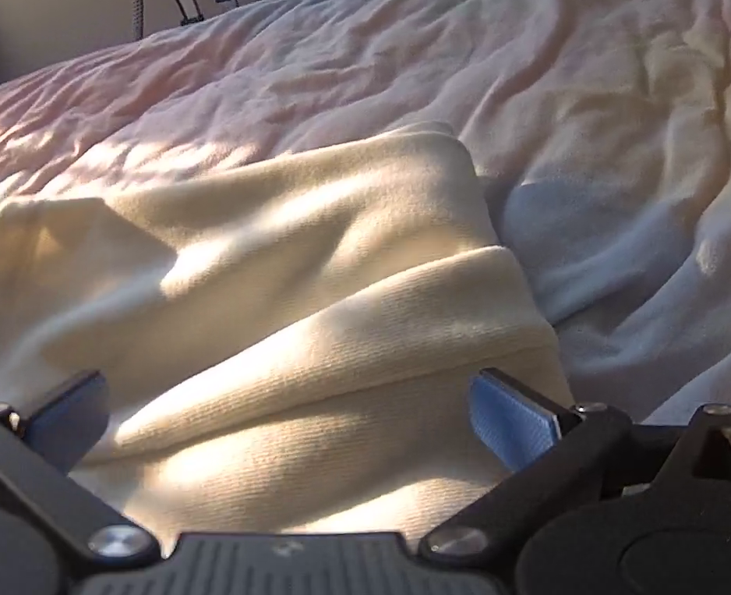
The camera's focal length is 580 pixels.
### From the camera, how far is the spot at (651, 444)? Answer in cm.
The spot at (651, 444) sits about 8.7 cm away.

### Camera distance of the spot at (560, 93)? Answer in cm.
Roughly 33.8 cm from the viewpoint.

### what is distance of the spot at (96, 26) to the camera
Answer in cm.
Maybe 149.6 cm.

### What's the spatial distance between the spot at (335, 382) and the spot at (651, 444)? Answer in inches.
They're about 4.1 in apart.

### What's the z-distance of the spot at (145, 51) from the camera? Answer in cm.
Depth: 53.6 cm.

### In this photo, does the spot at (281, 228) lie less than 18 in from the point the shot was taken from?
yep

